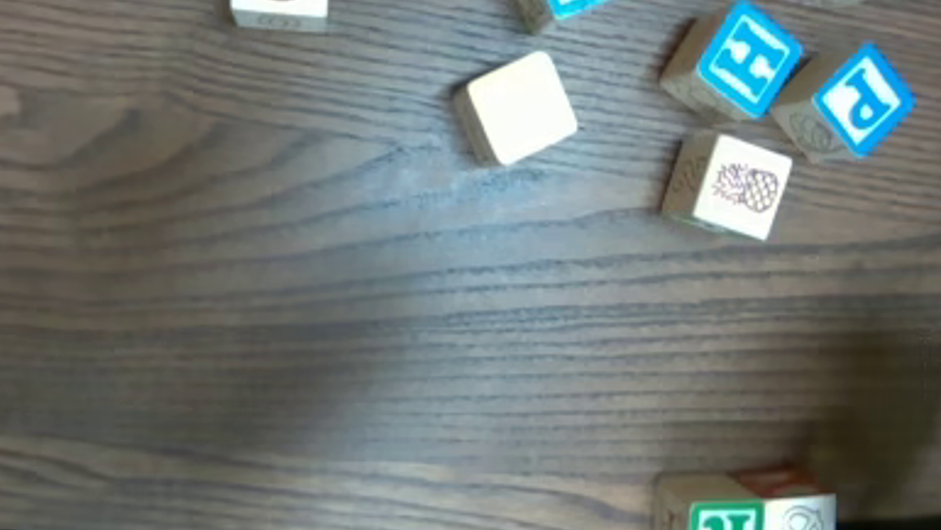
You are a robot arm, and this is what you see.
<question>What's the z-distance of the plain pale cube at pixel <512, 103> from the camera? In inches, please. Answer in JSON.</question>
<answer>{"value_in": 10.4}</answer>
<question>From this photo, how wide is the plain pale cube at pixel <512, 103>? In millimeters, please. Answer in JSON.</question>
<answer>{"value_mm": 35}</answer>
